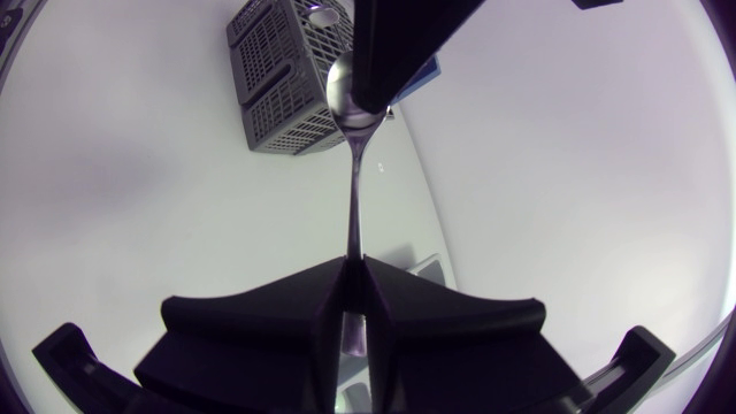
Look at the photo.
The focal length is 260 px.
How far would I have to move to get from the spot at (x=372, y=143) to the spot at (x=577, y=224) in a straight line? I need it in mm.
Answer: Approximately 600 mm
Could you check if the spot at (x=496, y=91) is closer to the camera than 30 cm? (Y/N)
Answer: N
